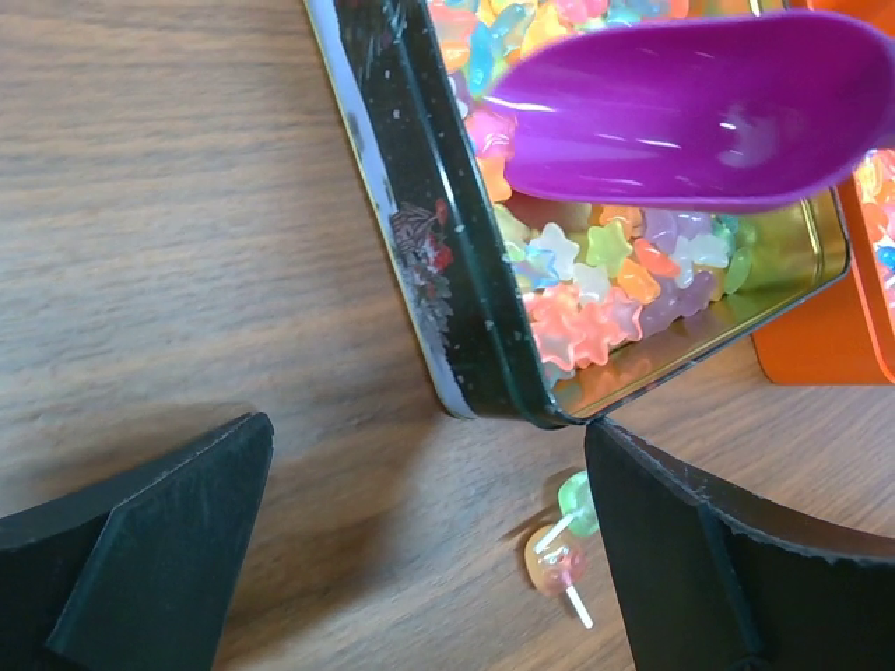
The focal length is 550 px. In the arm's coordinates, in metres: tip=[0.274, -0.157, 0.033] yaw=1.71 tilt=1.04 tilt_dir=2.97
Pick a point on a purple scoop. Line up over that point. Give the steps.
Purple scoop: at (722, 115)
Spot straight below the gripper: (390, 426)
Gap right in the image ~ 0.091 m
Gap up in the image ~ 0.101 m
Image right, in the arm's axes = (cos(yaw), sin(yaw)) = (cos(1.71), sin(1.71)) = (-0.139, 0.990)
Image up, in the arm's axes = (-sin(yaw), cos(yaw)) = (-0.990, -0.139)
Move = gap right * image right + gap up * image up = 0.091 * (-0.139, 0.990) + 0.101 * (-0.990, -0.139) = (-0.113, 0.076) m
Target = tip + move = (0.274, -0.157) + (-0.113, 0.076) = (0.161, -0.081) m
Distance to move = sqrt((-0.113)**2 + 0.076**2) = 0.136 m
Lined up before the move (within 0.02 m)? 0.136 >= 0.02, so no
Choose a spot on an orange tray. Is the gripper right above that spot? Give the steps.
Orange tray: at (836, 338)
Spot straight below the gripper: (390, 426)
Gap right in the image ~ 0.192 m
Gap up in the image ~ 0.036 m
Image right, in the arm's axes = (cos(yaw), sin(yaw)) = (cos(1.71), sin(1.71)) = (-0.139, 0.990)
Image up, in the arm's axes = (-sin(yaw), cos(yaw)) = (-0.990, -0.139)
Move = gap right * image right + gap up * image up = 0.192 * (-0.139, 0.990) + 0.036 * (-0.990, -0.139) = (-0.062, 0.185) m
Target = tip + move = (0.274, -0.157) + (-0.062, 0.185) = (0.212, 0.028) m
Distance to move = sqrt((-0.062)**2 + 0.185**2) = 0.195 m
Lined up (within 0.02 m)? 0.195 >= 0.02, so no
